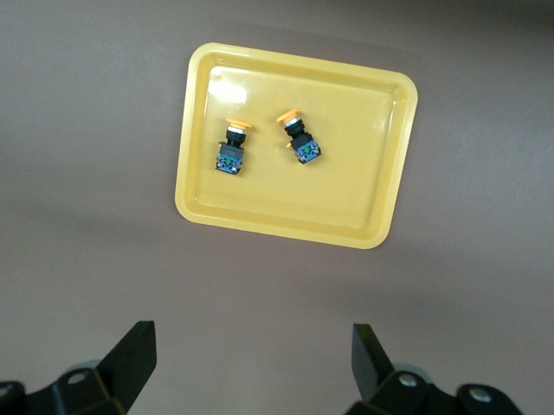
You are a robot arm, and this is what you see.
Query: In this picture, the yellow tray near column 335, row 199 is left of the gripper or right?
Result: Pretty sure it's right.
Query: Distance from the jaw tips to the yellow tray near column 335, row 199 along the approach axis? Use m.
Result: 0.378m more.
